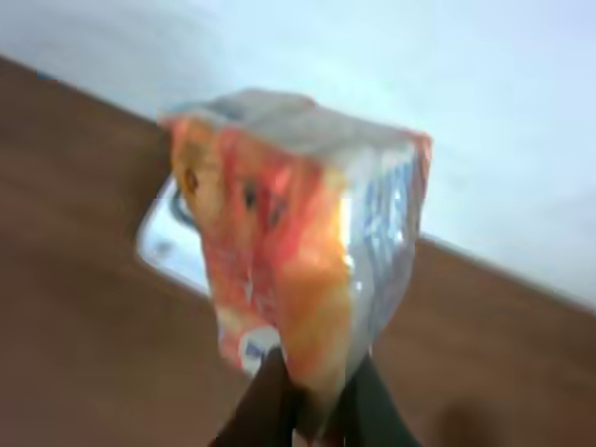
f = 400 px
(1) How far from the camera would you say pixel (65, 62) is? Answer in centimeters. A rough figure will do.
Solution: 38 cm.
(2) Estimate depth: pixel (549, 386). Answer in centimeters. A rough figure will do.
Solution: 42 cm.
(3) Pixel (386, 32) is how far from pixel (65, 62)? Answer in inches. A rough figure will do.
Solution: 12 in.
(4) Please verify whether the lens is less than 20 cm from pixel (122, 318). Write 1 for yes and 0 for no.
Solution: 0
